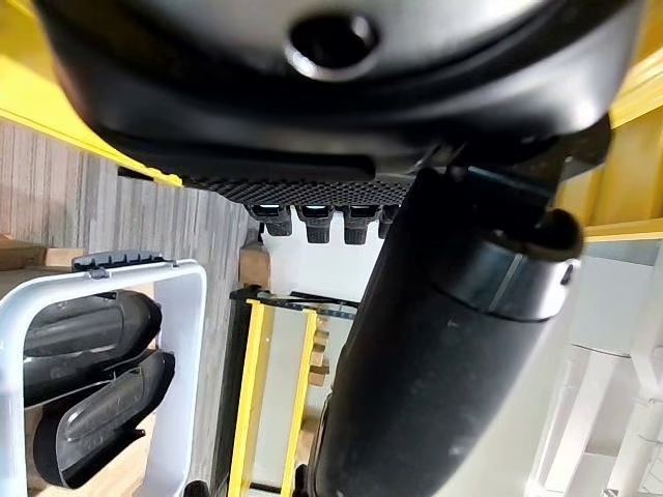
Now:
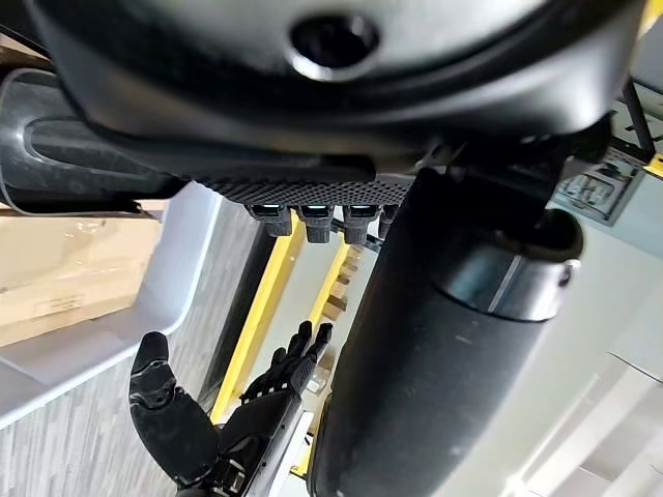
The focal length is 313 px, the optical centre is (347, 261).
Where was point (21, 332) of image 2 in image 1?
out of view
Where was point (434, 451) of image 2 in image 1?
on the gripper
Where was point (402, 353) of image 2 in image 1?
on the gripper
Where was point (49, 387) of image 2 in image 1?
out of view
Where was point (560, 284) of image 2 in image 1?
on the gripper
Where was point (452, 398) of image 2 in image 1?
on the gripper
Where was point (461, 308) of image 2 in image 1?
on the gripper
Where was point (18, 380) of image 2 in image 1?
out of view
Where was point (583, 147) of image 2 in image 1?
on the gripper
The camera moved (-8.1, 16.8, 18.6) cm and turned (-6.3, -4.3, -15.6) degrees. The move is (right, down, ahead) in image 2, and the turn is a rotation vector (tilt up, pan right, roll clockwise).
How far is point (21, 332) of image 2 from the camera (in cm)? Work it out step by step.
In image 1: out of view, so can't triangulate
Depth ~ 41.9 cm
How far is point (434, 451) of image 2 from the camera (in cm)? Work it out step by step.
In image 1: it moves with the camera, so can't triangulate
Depth ~ 7.3 cm
